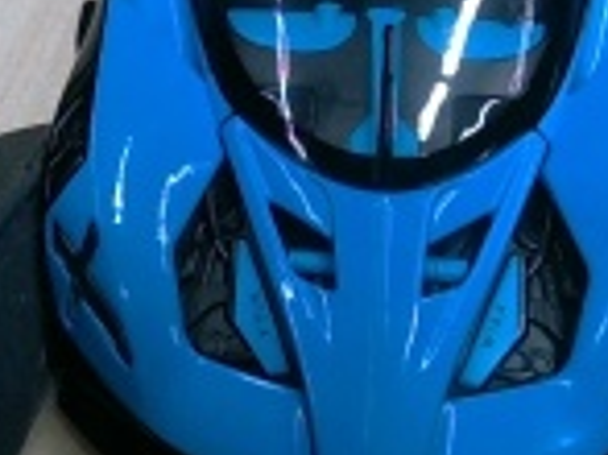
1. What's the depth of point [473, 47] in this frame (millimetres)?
~79 mm
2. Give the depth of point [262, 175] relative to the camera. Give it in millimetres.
~77 mm
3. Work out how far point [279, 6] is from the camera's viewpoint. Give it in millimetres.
~81 mm
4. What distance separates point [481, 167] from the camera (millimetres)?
~77 mm
